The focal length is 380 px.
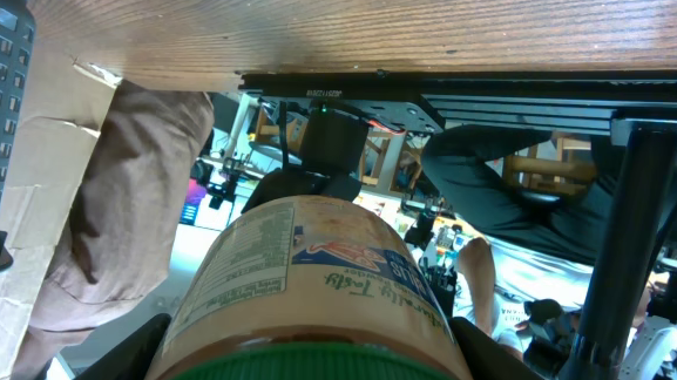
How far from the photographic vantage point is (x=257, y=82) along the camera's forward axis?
461 millimetres

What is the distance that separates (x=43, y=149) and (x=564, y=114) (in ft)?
2.749

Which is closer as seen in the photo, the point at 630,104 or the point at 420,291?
the point at 420,291

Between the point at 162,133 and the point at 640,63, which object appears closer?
the point at 640,63

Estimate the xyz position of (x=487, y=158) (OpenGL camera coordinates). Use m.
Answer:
(0.435, 0.091, -1.135)

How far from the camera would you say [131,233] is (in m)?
0.878

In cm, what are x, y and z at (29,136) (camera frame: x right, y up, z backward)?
(-56.7, 9.8, -66.9)

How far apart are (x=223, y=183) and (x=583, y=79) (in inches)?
128.40

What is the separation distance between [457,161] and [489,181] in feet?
0.370

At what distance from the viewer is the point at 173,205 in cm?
94.4

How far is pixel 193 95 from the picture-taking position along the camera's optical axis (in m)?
0.884

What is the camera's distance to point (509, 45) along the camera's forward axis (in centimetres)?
24.4

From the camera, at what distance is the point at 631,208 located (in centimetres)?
24.3

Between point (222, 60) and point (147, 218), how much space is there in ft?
1.943

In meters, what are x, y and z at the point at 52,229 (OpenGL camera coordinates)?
(-0.598, -0.082, -0.761)

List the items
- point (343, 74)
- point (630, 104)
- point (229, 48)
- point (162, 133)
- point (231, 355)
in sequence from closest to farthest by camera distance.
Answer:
1. point (231, 355)
2. point (630, 104)
3. point (343, 74)
4. point (229, 48)
5. point (162, 133)

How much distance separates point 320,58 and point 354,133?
81 millimetres

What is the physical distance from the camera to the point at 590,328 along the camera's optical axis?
0.244 meters

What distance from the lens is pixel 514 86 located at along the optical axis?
279 millimetres

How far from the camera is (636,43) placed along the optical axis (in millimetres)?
208

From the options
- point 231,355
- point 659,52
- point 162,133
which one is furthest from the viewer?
point 162,133

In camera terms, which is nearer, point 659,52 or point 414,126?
point 659,52

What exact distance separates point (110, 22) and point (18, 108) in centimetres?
14.7
